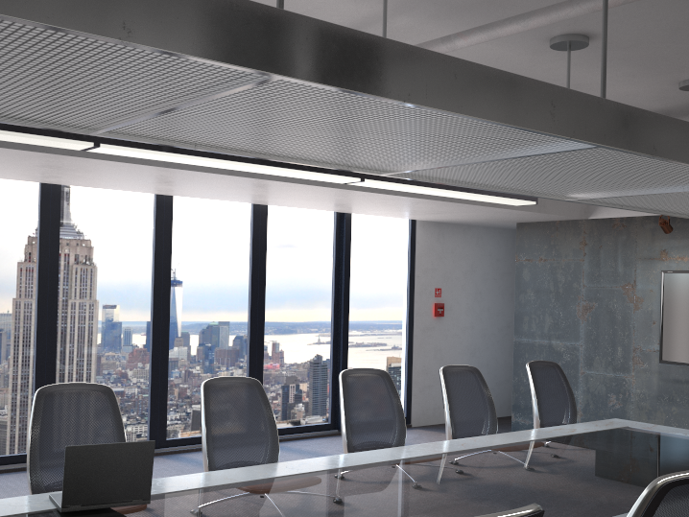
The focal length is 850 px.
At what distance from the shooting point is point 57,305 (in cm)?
769

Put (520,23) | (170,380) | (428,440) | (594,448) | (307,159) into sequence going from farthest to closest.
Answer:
(428,440)
(170,380)
(594,448)
(520,23)
(307,159)

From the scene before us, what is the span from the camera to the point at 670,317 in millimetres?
8728

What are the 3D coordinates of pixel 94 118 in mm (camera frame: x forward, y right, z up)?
(3265, -963, 539)

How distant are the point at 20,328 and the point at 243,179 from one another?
8.18 ft

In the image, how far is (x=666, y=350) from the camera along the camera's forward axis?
28.7 ft

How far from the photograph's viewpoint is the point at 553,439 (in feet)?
18.0

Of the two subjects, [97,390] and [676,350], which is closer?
[97,390]

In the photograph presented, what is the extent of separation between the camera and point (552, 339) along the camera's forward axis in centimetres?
996

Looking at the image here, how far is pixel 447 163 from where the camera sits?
4.16 meters

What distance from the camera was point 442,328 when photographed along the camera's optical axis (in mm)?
10830

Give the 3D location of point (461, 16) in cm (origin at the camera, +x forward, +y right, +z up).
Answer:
(522, 70, 146)

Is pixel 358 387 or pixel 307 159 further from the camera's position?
pixel 358 387

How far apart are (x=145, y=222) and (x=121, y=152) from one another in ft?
11.1

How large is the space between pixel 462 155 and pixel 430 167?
0.98 feet

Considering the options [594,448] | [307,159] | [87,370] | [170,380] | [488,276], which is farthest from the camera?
[488,276]

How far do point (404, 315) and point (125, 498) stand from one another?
7162 millimetres

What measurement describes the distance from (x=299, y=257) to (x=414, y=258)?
5.61 feet

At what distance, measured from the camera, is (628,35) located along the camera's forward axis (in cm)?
552

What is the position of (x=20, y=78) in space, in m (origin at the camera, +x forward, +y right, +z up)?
(2.64, -1.01, 0.56)

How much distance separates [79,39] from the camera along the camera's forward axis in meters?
2.21

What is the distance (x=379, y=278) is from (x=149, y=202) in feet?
10.1

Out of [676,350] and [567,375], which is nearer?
[676,350]
